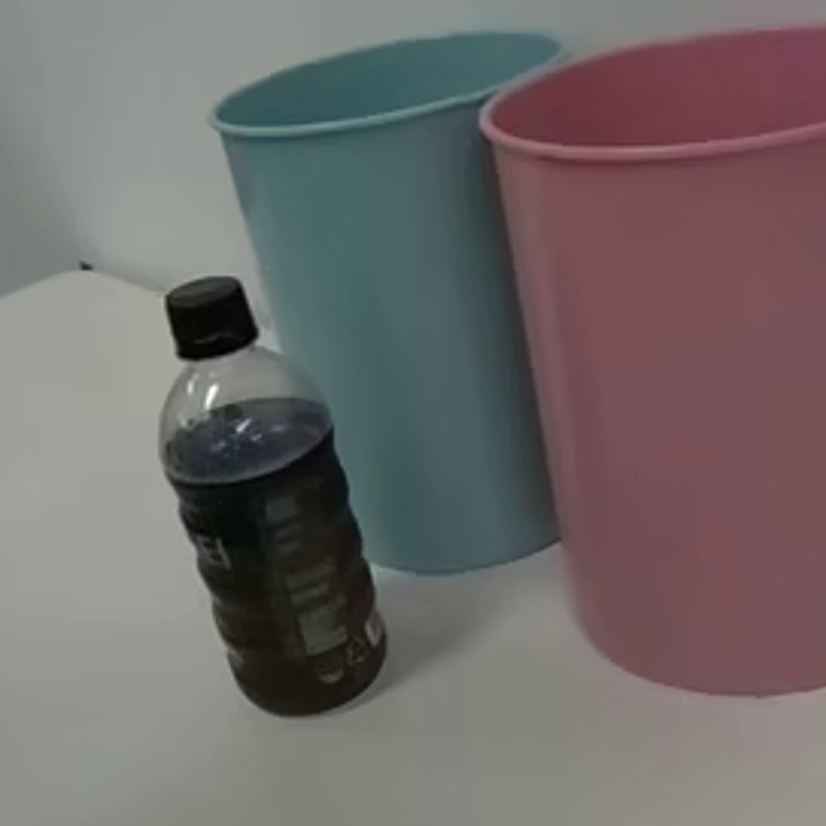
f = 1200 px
<question>To pick up the bottle, how wide is it across? Spell it out.</question>
<answer>sixty-six millimetres</answer>
<question>How big is the bottle along its longest side? Spell it out.</question>
<answer>one hundred eighty-four millimetres</answer>
